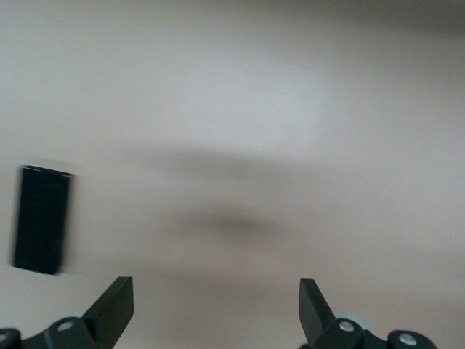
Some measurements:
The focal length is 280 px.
Edge to edge, the black phone spans 7 cm.
